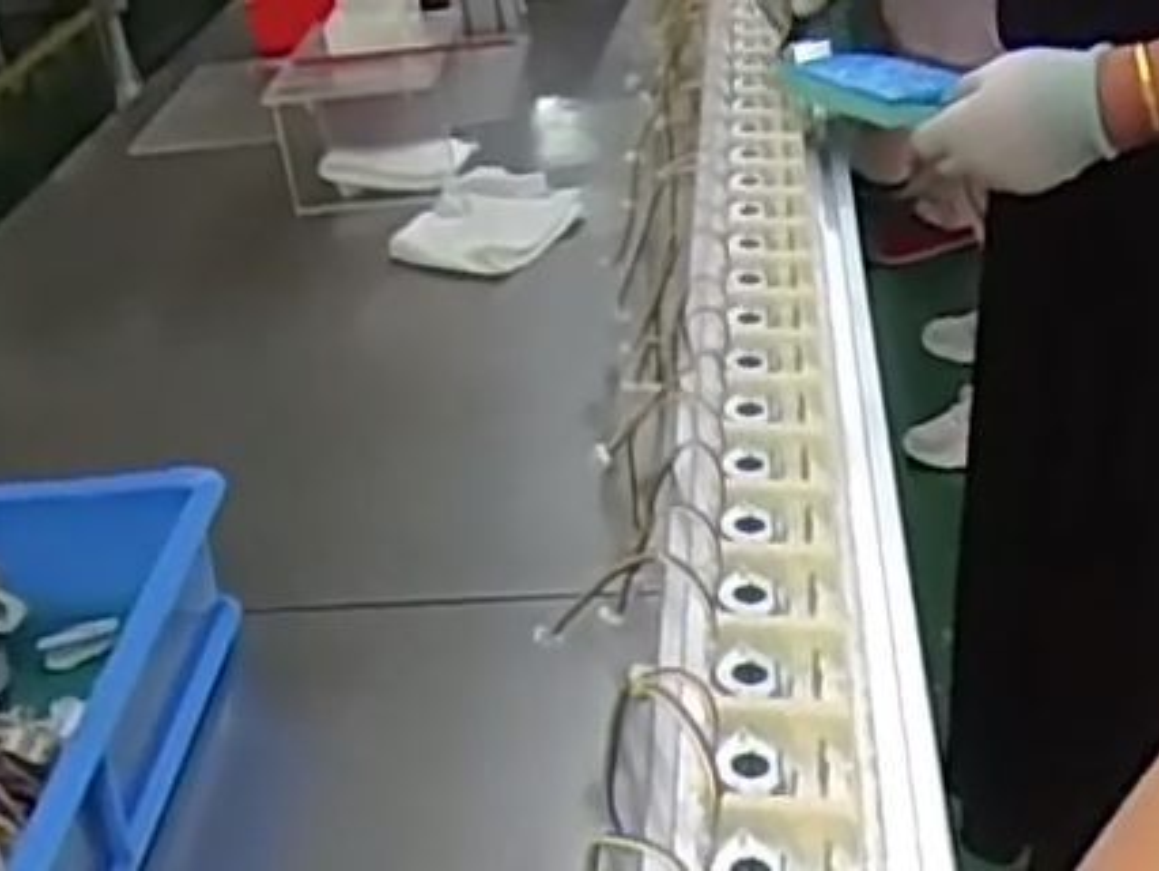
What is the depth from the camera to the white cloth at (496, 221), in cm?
135.3
